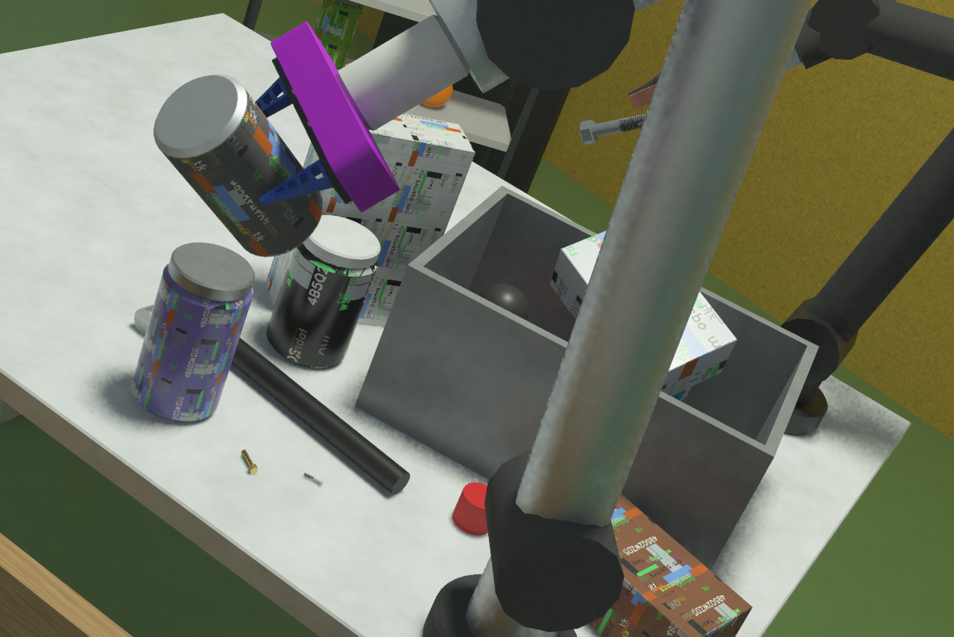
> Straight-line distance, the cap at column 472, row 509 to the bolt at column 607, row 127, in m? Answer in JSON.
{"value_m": 0.58}
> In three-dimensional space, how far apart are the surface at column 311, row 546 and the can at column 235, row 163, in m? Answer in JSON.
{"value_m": 0.45}
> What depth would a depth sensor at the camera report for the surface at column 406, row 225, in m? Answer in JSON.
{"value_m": 1.53}
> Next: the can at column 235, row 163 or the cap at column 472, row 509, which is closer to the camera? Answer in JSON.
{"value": "can"}
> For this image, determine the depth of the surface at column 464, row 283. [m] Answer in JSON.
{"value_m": 1.61}
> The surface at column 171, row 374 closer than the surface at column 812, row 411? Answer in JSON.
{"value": true}
